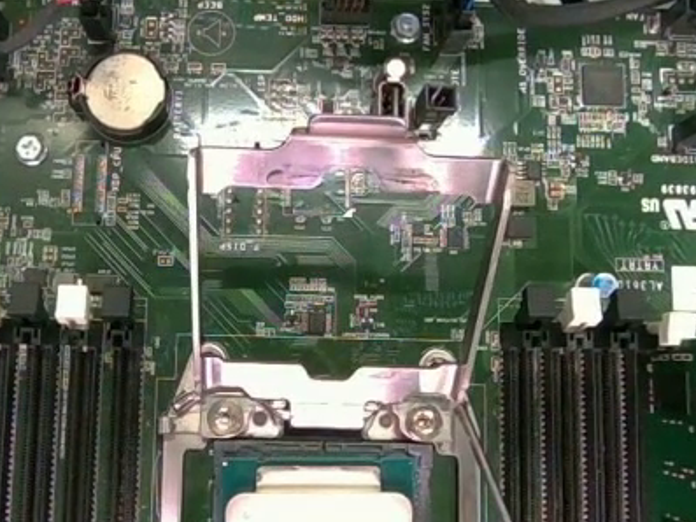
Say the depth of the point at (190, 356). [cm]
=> approx. 16.5 centimetres
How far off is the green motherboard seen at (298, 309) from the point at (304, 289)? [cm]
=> approx. 0.5 centimetres
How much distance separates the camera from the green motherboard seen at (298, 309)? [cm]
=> approx. 17.1 centimetres
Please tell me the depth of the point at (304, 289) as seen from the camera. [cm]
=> approx. 17.2 centimetres
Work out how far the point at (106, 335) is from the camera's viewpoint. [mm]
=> approx. 158 millimetres
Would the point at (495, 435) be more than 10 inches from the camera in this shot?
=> no
